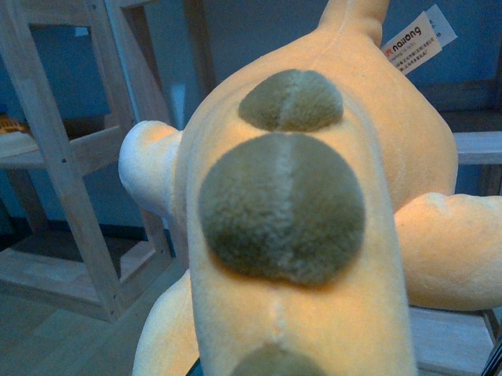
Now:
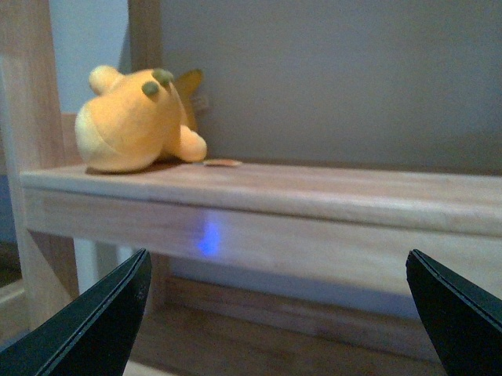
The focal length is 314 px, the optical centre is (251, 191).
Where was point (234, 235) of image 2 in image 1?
out of view
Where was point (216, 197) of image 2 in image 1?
out of view
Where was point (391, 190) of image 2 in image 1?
out of view
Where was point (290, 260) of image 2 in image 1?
out of view
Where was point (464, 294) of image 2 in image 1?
on the gripper
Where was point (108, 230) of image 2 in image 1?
out of view
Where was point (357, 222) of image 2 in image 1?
out of view
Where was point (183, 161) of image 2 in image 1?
out of view
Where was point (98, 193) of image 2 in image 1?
out of view
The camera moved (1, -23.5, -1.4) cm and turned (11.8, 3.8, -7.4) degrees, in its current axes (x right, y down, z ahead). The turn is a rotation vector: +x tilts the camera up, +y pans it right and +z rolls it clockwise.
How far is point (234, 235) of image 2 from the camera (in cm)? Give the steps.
Same point in image 1: out of view, so can't triangulate
Depth ≈ 30.2 cm
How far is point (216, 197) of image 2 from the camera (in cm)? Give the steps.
Same point in image 1: out of view, so can't triangulate
Depth ≈ 30.3 cm
